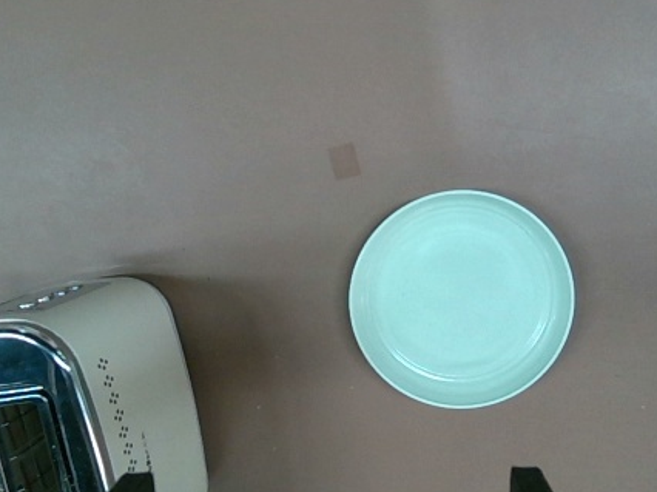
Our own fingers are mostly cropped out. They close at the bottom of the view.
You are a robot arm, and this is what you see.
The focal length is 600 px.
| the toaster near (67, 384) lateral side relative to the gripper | left |
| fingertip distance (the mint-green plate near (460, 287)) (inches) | 15 |
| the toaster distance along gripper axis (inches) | 9 |
